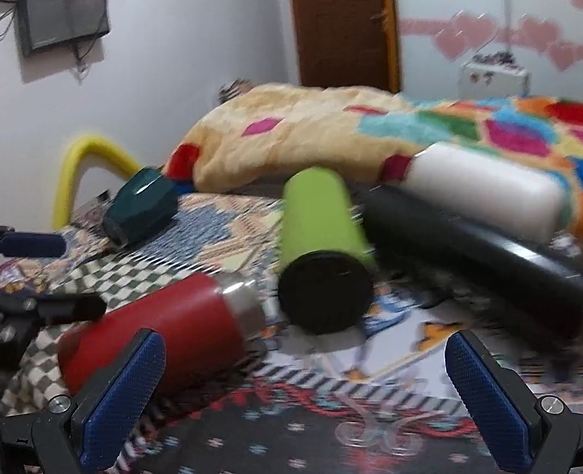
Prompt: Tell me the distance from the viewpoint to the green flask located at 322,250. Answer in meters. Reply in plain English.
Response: 0.190 metres or so.

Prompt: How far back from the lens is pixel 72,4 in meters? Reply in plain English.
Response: Approximately 0.850 metres.

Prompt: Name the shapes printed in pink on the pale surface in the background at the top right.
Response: hearts

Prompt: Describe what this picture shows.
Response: Several bottle-like cylinders in red, green, black and white lie on a patterned surface, with a colourful cloth behind them and blue-padded gripper fingers at the lower edge.

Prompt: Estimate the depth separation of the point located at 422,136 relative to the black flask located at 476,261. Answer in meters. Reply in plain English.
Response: 0.375 metres, approximately.

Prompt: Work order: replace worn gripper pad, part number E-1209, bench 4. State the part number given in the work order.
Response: E-1209

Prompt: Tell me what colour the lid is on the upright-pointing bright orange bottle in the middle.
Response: The bottle in the middle is green, not orange, and its lid is black.

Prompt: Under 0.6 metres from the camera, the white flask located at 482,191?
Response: Yes

